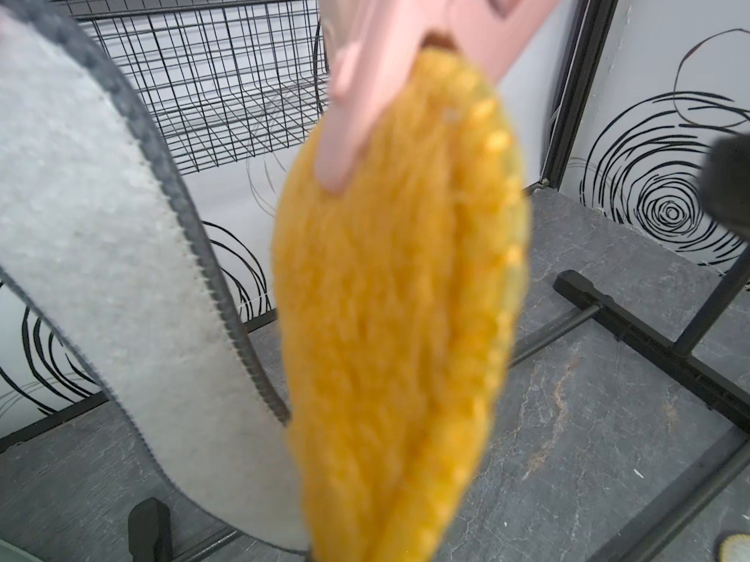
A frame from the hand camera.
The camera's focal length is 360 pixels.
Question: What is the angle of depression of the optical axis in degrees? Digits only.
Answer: 45

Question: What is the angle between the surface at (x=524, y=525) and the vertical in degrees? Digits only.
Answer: 90

